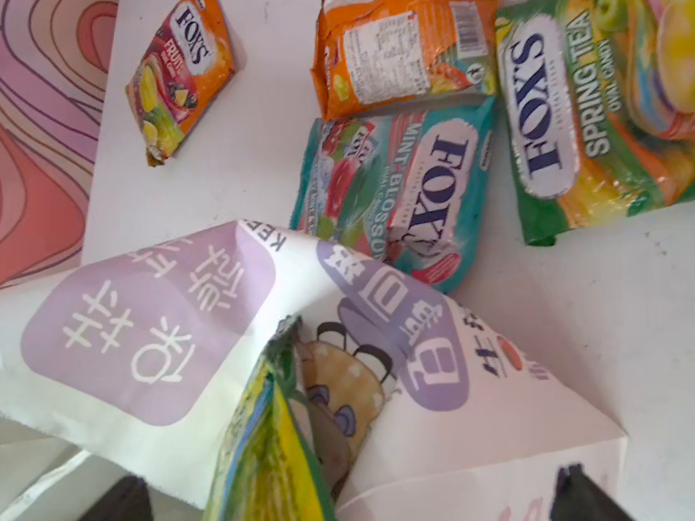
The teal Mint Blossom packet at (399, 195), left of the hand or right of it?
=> Right!
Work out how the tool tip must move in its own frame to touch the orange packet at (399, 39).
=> Using the gripper's own axes, the move from the fingertips to the orange packet at (399, 39) is 3.9 centimetres to the right, 5.1 centimetres up and 25.6 centimetres forward.
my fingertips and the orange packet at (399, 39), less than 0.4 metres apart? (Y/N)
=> Y
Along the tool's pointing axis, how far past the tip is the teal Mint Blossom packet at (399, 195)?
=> Close to 20.0 centimetres.
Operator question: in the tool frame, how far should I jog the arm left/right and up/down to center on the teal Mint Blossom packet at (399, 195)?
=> It's 3.6 centimetres to the right and 2.4 centimetres down in the gripper's frame.
